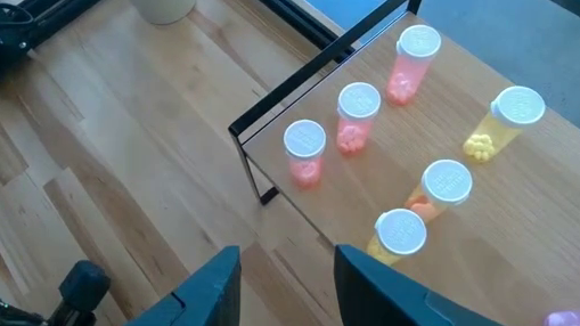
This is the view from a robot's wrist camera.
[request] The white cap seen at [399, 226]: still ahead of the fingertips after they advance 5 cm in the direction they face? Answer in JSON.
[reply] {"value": true}
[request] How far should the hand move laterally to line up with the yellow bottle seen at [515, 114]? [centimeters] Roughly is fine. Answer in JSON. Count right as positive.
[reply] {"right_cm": 15}
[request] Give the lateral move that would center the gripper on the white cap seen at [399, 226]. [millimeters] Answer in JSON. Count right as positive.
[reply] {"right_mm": 69}
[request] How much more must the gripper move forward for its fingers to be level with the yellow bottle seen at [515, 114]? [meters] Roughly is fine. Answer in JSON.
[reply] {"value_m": 0.13}
